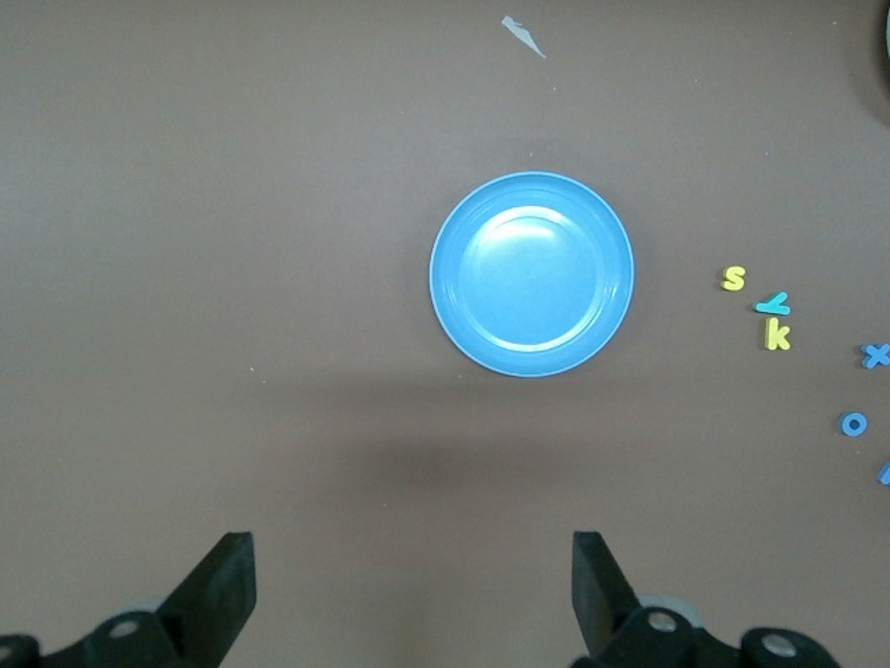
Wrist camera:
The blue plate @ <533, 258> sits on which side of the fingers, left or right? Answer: Right, I think.
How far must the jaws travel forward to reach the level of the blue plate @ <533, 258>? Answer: I'd say 15.0 in.
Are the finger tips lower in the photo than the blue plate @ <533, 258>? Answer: Yes.
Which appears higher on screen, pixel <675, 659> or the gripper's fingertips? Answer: The gripper's fingertips are higher in the image.
